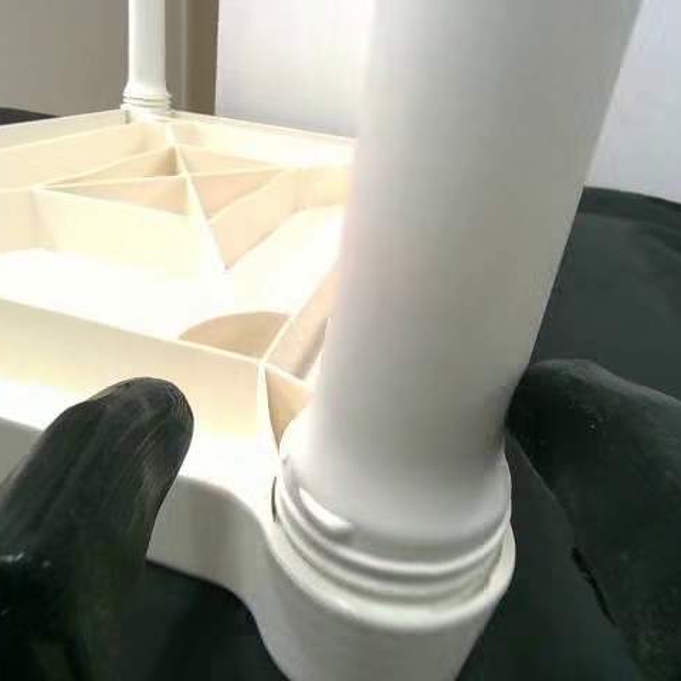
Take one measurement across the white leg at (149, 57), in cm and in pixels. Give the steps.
Physical size: about 3.2 cm
Edges: (128, 57), (165, 57)
Size in pixels = 165 - 128 = 37 px
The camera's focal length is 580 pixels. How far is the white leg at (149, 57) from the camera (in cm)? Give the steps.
Distance = focal length * physical size / size in pixels = 580 * 3.2 / 37 = 50.2 cm
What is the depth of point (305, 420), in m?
0.10
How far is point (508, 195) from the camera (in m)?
0.07
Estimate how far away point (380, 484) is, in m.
0.09
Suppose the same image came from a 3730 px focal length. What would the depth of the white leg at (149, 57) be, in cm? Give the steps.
Distance = focal length * physical size / size in pixels = 3730 * 3.2 / 37 = 322.6 cm
